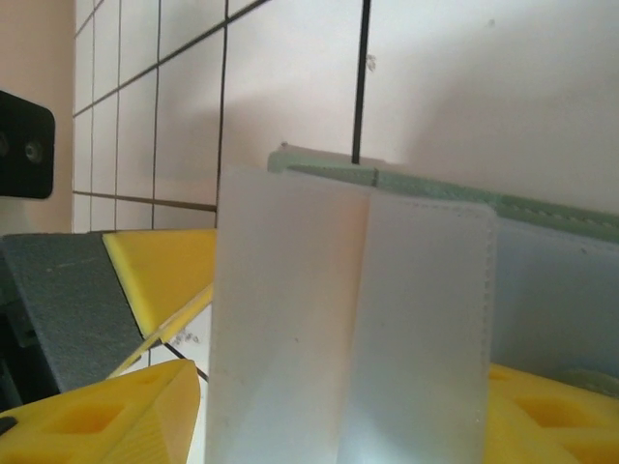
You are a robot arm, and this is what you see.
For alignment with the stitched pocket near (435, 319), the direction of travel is right.
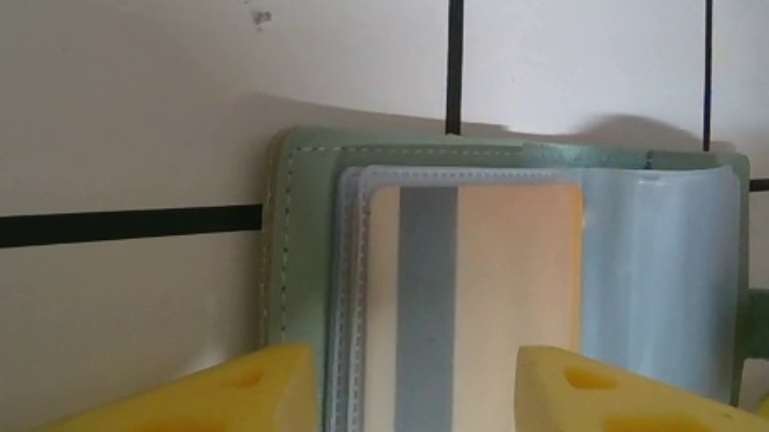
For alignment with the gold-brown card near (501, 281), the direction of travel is right.
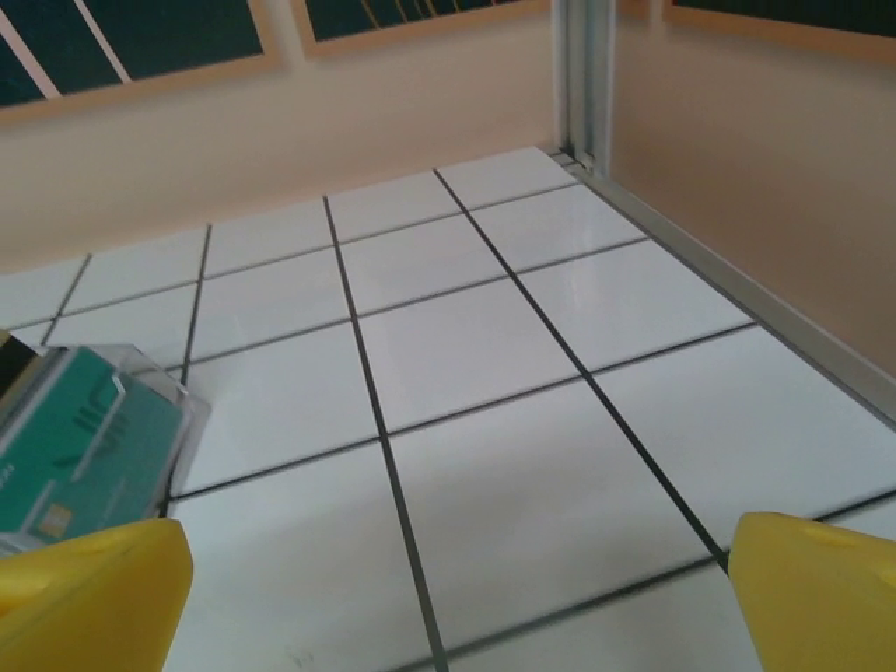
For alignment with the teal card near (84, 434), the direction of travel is left.
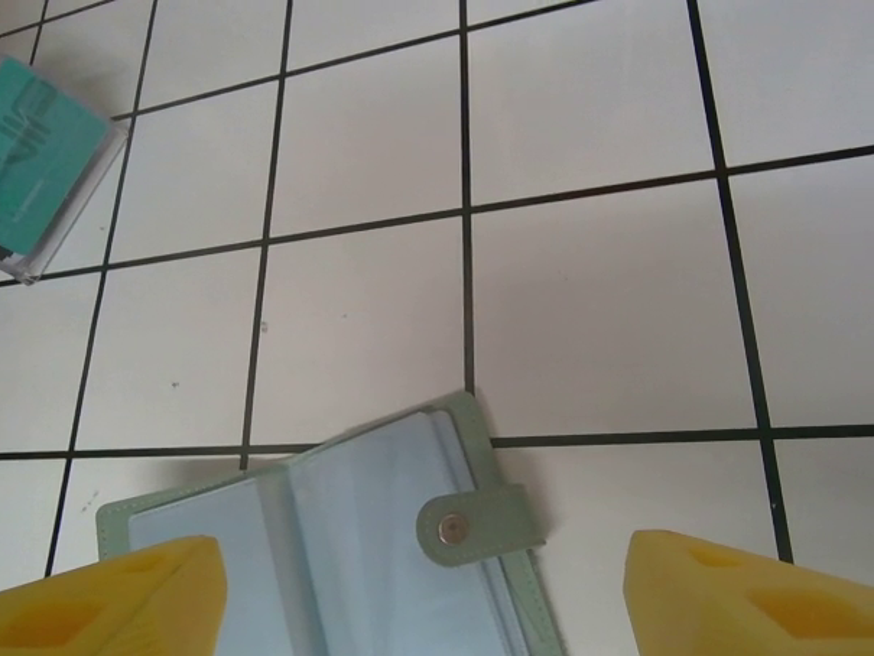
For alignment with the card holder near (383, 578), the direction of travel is left.
